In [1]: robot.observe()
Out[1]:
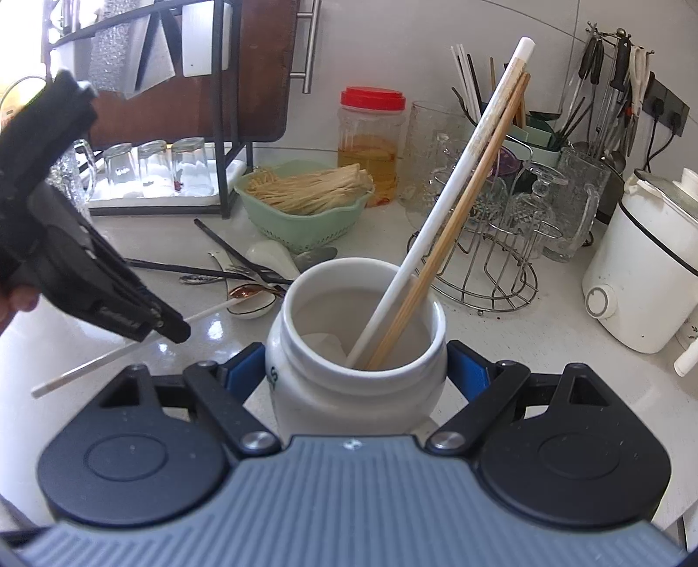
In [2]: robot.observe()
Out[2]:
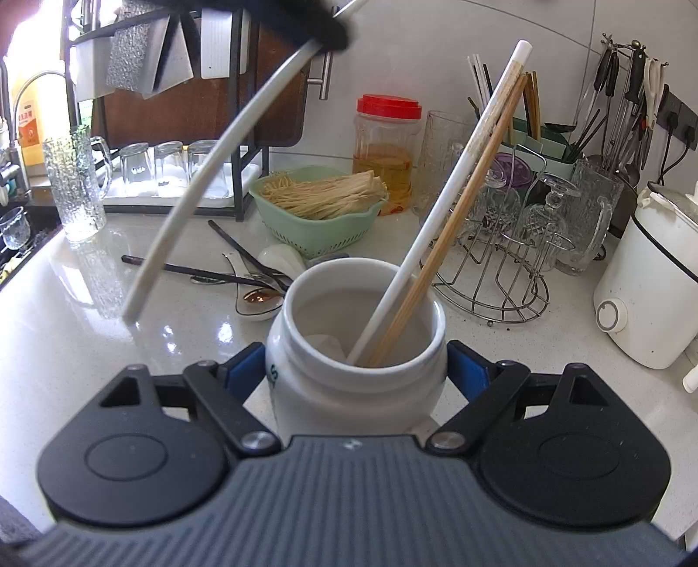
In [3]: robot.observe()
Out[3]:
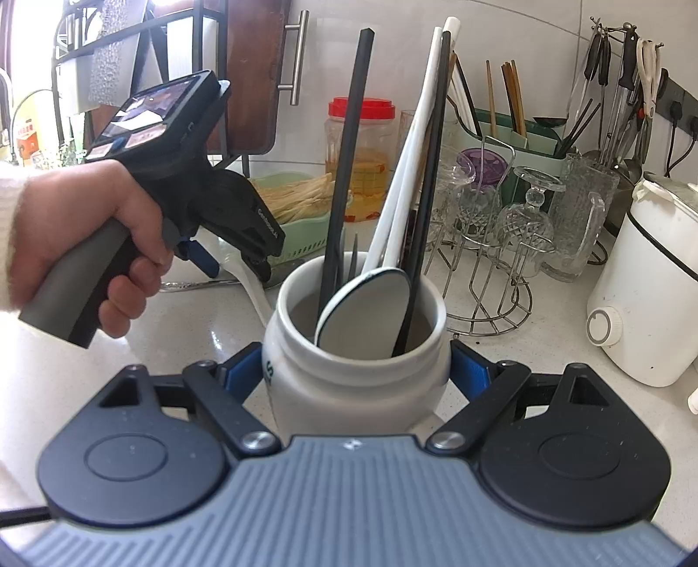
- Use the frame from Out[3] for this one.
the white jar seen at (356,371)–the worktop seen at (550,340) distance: 28.0 centimeters
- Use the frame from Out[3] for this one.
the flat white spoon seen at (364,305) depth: 10.4 centimeters
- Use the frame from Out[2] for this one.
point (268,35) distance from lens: 36.4 centimeters
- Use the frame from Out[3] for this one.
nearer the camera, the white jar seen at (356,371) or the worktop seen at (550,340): The white jar
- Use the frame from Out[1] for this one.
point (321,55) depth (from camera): 41.8 centimeters
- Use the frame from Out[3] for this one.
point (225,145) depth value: 41.2 centimeters
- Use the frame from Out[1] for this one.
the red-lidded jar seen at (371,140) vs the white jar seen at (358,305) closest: The white jar
